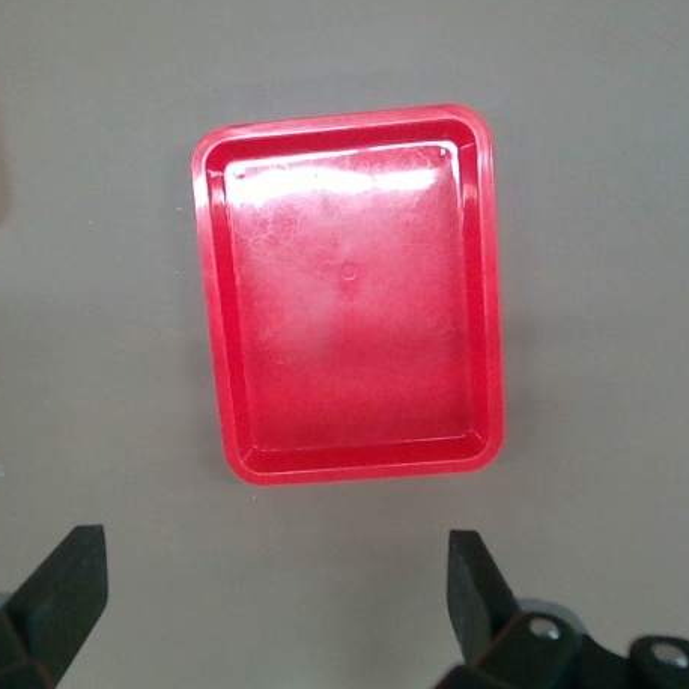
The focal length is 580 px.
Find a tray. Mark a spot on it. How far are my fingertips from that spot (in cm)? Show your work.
Where the fingertips would meet: pixel (282, 542), depth ≈ 16.4 cm
Tray: pixel (351, 289), depth ≈ 55.3 cm
Ahead = object depth - fingertip depth = 55.3 - 16.4 = 38.9 cm
Right of the fingertips ≈ 3.9 cm
Down from the fingertips ≈ -9.8 cm
Straight-line distance = √(ahead² + right² + down²) = √(38.9² + 3.9² + (-9.8)²) = 40.3 cm
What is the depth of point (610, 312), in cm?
54.6
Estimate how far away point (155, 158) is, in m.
0.54
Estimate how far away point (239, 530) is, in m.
0.60
